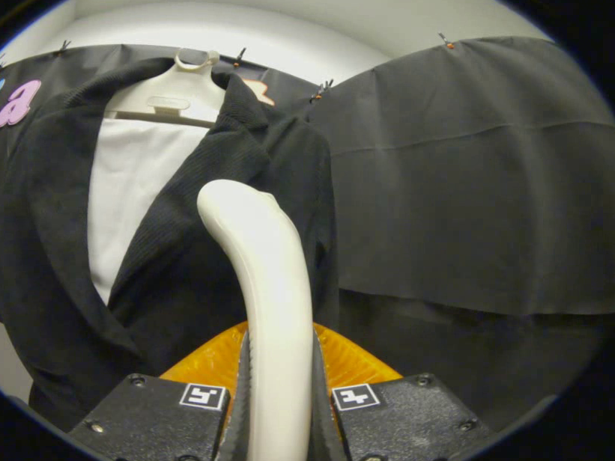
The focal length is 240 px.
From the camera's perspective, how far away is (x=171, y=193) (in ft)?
0.54

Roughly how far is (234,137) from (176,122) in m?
0.07

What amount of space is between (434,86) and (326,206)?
1.518 ft

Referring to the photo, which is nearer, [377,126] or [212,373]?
[212,373]

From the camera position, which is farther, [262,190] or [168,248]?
[262,190]

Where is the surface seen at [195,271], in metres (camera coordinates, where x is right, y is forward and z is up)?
(-0.092, 0.181, -0.039)

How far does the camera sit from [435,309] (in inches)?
15.29

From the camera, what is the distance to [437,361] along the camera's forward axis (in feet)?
1.14

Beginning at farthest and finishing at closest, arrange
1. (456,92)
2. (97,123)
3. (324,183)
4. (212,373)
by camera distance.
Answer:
1. (456,92)
2. (324,183)
3. (97,123)
4. (212,373)

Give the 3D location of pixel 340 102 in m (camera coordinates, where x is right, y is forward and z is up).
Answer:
(0.116, 0.673, 0.471)

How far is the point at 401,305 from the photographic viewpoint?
445 millimetres

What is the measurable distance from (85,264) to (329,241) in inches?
9.79

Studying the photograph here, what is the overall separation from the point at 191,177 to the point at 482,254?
432 mm

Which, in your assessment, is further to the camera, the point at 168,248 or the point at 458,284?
the point at 458,284

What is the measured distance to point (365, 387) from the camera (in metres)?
0.07

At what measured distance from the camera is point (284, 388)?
8.4 cm

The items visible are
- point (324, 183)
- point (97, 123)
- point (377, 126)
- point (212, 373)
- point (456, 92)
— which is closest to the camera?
point (212, 373)

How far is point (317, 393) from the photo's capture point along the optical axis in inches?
2.70

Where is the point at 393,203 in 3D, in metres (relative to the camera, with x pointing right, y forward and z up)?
(0.185, 0.491, 0.064)

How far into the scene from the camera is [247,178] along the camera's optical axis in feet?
0.66

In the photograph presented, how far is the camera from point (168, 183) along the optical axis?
0.17 metres

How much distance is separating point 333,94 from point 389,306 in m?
0.77

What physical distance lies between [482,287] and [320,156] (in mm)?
355
